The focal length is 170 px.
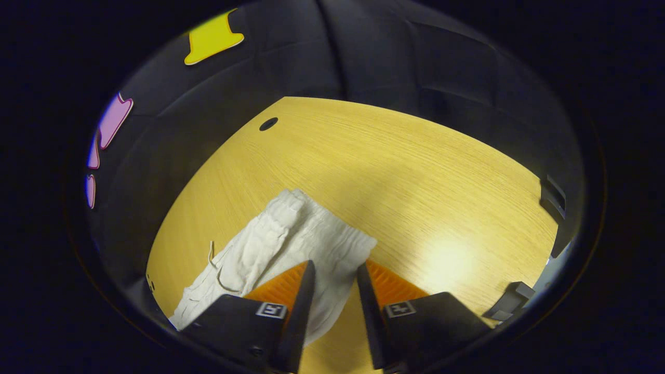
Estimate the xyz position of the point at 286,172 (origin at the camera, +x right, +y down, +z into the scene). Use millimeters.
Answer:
(-72, -33, 247)

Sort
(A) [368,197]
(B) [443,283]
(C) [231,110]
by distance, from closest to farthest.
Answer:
(B) [443,283], (A) [368,197], (C) [231,110]

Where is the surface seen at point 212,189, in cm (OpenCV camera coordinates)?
(-26.4, -0.5, 29.6)

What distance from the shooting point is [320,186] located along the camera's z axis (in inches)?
8.30

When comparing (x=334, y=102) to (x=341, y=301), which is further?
(x=334, y=102)

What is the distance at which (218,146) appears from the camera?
0.412 m

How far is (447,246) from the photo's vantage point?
125mm

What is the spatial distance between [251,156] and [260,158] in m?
0.034

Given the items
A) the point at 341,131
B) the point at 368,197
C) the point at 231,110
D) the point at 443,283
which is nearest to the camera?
the point at 443,283

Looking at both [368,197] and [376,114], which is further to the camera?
[376,114]

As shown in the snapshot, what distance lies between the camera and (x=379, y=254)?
0.145 metres

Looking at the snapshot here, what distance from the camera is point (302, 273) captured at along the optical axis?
117 millimetres

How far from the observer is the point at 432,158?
0.181 m

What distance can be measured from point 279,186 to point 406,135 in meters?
0.205

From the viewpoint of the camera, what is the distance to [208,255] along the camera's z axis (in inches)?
8.19

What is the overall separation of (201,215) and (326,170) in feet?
0.941

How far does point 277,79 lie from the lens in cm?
40.7

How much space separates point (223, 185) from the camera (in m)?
0.289

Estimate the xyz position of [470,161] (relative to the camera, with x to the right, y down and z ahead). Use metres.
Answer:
(0.180, -0.044, 0.160)

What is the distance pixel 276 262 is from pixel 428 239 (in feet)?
0.513

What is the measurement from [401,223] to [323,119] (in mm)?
260

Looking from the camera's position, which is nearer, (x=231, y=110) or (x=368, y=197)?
(x=368, y=197)

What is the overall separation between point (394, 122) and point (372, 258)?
0.753ft
